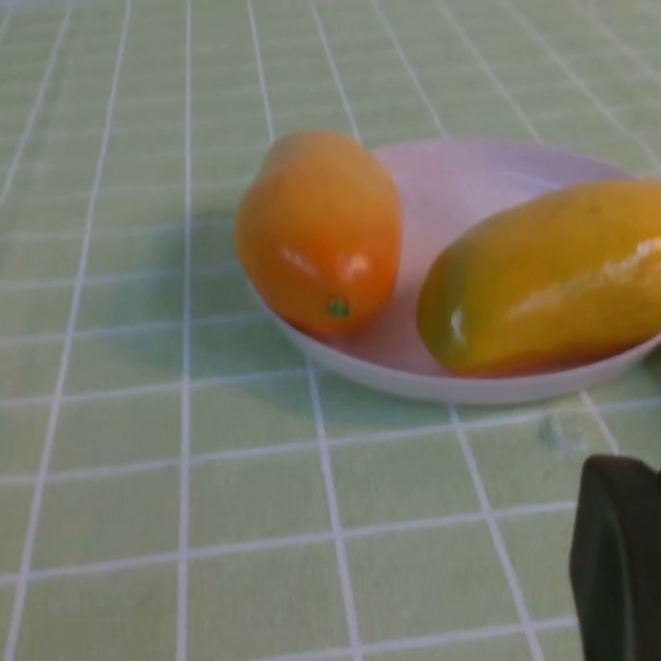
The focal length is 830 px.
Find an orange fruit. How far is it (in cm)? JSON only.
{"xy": [318, 223], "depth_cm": 29.1}
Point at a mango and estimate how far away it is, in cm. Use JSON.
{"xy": [572, 276], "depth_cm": 27.4}
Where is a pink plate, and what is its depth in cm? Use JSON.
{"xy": [456, 182], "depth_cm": 41.1}
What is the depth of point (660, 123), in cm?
45.7
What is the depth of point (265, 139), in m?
0.471
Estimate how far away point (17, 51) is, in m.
0.601
